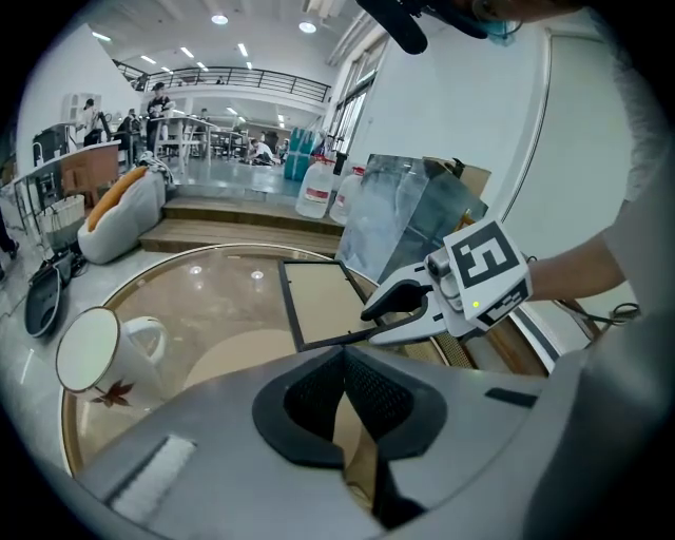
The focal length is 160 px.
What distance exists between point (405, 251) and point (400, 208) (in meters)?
0.178

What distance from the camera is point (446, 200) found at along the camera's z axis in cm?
53.1

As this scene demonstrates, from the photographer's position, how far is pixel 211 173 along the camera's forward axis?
1559mm

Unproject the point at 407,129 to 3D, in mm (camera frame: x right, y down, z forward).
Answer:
(648, -1341, 1168)

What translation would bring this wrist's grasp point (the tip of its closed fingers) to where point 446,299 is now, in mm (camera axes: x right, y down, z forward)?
(105, -21, 39)

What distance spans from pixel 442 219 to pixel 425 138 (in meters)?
1.003

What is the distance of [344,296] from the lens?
292 mm

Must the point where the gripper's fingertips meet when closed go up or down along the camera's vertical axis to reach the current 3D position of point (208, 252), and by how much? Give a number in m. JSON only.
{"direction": "up", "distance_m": 0.089}

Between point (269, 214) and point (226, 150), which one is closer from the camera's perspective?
point (269, 214)

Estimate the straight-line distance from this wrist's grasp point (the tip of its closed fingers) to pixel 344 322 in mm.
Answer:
138

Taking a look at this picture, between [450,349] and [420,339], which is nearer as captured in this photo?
[420,339]

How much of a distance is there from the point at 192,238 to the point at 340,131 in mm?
4453

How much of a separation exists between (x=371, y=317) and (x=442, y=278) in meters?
0.115

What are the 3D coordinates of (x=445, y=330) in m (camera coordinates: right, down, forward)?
(0.109, 0.064, 0.142)

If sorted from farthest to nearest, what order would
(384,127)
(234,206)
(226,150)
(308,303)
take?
(226,150) > (384,127) > (234,206) > (308,303)

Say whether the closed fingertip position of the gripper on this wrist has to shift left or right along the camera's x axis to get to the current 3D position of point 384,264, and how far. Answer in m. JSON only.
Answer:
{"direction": "right", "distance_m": 0.181}

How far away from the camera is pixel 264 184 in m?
1.611

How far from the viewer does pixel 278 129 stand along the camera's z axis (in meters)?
4.820

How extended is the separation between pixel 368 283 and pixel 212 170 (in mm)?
2782

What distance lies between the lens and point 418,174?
500mm

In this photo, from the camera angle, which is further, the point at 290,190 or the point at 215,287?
the point at 290,190

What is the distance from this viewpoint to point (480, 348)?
60.0 cm

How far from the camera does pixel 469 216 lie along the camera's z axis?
530 millimetres

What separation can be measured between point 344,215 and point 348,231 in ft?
1.707

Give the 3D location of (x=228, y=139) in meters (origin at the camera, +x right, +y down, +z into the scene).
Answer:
(-3.087, -3.585, 3.144)

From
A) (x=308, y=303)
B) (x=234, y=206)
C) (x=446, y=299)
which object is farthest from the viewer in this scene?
(x=234, y=206)

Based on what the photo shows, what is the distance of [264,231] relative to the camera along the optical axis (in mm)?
1133
